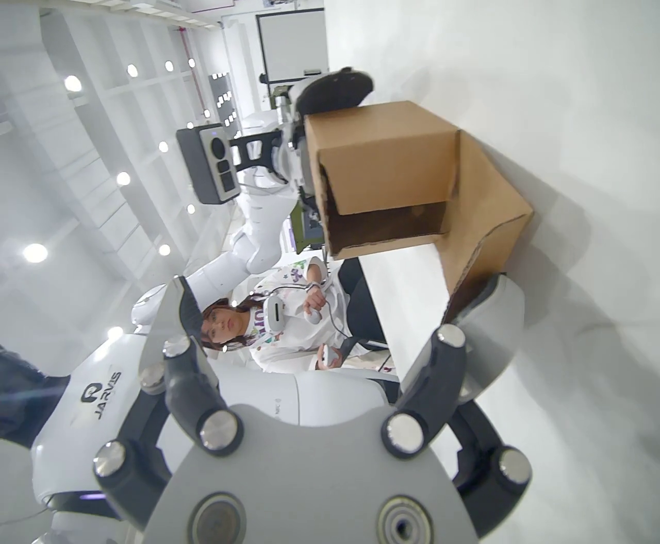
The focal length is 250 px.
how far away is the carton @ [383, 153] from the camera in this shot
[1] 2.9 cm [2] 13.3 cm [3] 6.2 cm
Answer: 2
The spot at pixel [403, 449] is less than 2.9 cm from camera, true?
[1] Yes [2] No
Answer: 2
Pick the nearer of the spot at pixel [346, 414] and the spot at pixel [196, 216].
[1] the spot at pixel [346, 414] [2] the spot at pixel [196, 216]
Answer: 1
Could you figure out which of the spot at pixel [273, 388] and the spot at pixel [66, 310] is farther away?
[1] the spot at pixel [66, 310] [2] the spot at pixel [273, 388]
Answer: 1
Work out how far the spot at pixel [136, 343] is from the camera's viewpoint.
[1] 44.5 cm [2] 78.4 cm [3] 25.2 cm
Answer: 1
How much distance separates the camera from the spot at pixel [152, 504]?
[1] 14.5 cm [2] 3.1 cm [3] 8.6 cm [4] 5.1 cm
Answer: 4
